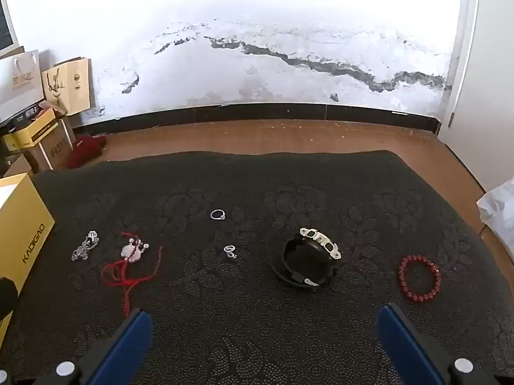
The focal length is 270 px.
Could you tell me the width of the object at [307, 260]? 6.3 centimetres
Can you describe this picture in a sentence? Several small pieces of jewelry and accessories are spread out on a dark patterned cloth, with boxes to the left and a white wall with peeling paint behind.
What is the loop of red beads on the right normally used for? It is normally worn around the wrist as a bracelet.
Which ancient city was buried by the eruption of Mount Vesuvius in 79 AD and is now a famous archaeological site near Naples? It was Pompeii.
